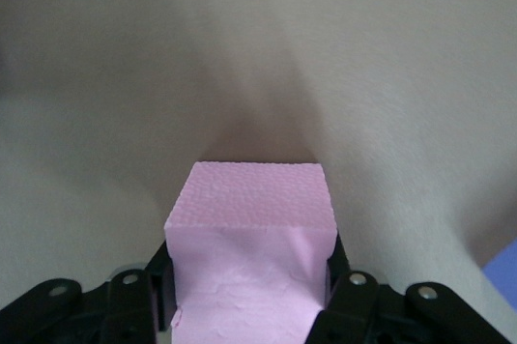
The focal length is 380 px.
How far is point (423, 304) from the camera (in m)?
0.101
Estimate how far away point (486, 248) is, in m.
0.195
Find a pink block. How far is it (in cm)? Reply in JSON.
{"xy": [250, 229], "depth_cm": 12.7}
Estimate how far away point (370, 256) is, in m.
0.195
